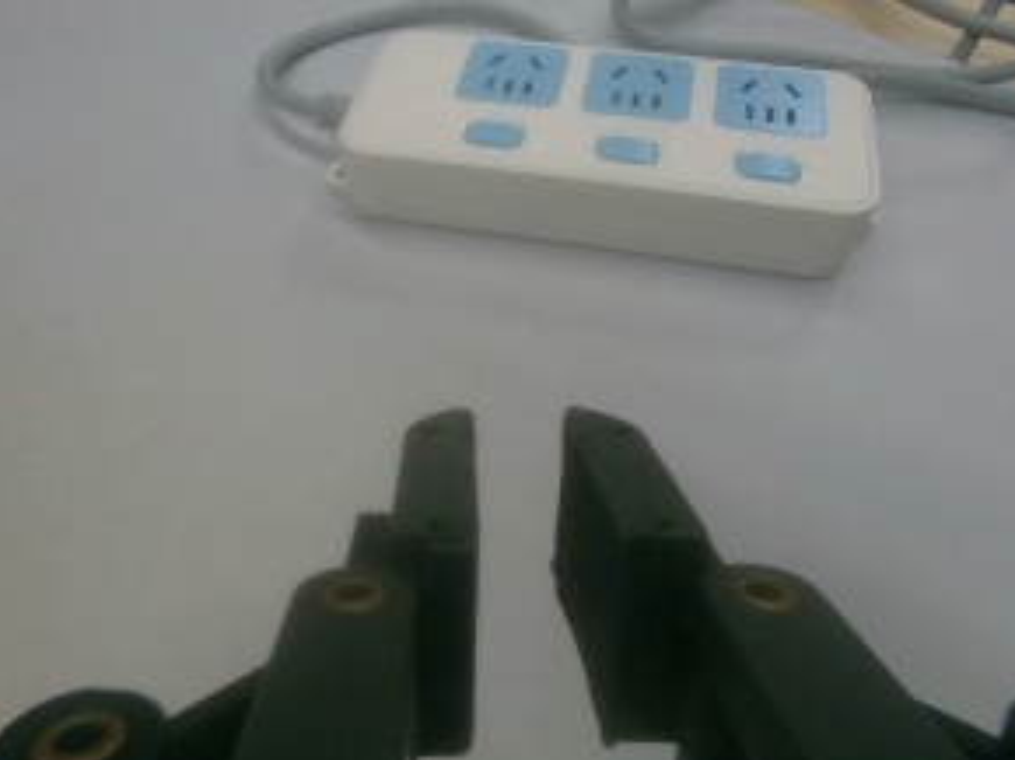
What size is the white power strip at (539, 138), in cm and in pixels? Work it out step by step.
Real span ≈ 16.3 cm
Endpoints: (348, 115), (876, 181)
Apparent span = √((876 − 348)² + (181 − 115)²) = 532 px
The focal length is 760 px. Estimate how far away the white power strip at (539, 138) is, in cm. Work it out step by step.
Distance = focal length × real span ÷ apparent span = 760 × 16.3 ÷ 532 = 23.3 cm
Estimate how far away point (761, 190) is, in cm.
22.3
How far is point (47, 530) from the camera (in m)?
0.20
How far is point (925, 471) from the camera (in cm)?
20.2
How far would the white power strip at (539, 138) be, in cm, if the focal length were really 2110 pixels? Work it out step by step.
Distance = focal length × real span ÷ apparent span = 2110 × 16.3 ÷ 532 = 64.6 cm
